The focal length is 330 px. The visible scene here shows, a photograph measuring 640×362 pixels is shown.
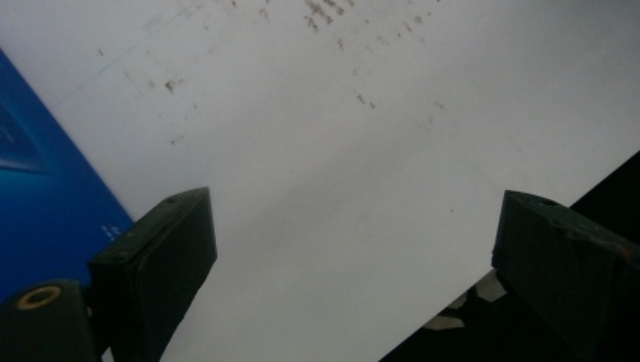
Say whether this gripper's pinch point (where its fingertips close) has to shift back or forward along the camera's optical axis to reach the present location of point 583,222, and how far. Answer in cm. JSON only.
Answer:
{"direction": "back", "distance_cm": 4.1}

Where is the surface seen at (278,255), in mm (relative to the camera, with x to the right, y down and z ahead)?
(-31, 55, 244)

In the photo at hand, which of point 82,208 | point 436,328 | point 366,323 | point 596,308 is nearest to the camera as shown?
point 596,308

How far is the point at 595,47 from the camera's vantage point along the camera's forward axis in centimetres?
25.4

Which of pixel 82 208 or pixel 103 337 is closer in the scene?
pixel 103 337

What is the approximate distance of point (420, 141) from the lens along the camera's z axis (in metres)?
0.249

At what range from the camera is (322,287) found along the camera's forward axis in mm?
244

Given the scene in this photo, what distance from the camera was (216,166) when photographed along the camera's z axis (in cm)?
24.5

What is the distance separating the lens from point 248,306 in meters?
0.243

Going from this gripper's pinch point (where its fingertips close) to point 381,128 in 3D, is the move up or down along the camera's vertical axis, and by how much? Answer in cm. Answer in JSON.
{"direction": "up", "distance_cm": 4.7}

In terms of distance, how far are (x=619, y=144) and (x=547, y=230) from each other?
0.257m

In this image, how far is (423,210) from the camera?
0.247 metres

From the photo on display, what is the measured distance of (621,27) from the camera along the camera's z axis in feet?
0.837

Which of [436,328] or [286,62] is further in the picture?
[436,328]

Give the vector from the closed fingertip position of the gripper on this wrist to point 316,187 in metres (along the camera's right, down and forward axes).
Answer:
(-0.013, -0.003, 0.132)

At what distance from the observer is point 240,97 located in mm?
247

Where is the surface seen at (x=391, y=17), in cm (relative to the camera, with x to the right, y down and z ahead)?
(5.5, -12.6, 25.1)

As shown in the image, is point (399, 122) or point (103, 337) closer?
point (103, 337)

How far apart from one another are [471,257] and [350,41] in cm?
18.8

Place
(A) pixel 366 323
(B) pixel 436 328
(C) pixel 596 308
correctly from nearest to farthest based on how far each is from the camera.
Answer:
1. (C) pixel 596 308
2. (A) pixel 366 323
3. (B) pixel 436 328

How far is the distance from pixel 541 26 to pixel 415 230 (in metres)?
0.187

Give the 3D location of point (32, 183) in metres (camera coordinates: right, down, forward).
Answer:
(-0.156, 0.001, 0.176)

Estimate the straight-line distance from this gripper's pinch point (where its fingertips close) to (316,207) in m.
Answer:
0.133

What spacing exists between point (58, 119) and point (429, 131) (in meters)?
0.280

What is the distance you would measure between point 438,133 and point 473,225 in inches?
2.94

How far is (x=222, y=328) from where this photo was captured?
0.242m

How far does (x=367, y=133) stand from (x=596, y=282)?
194 millimetres
